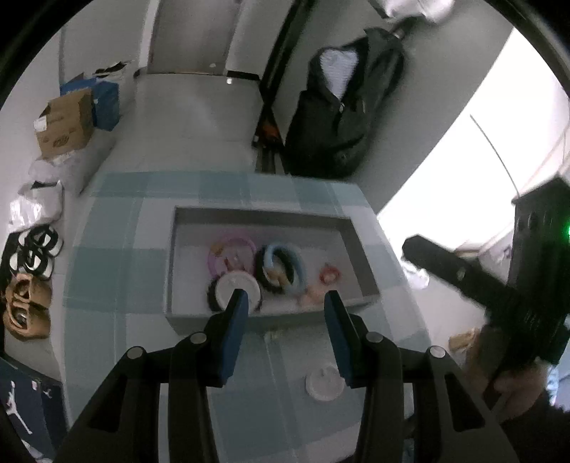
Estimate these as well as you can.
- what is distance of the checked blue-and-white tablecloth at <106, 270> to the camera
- 6.7 inches.
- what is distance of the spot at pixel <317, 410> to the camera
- 6.4 inches.
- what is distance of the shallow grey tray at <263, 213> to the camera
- 8.0 inches.
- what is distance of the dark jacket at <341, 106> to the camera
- 16.2 inches.
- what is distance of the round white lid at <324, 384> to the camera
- 7.1 inches.
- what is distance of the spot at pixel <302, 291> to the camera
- 8.9 inches.
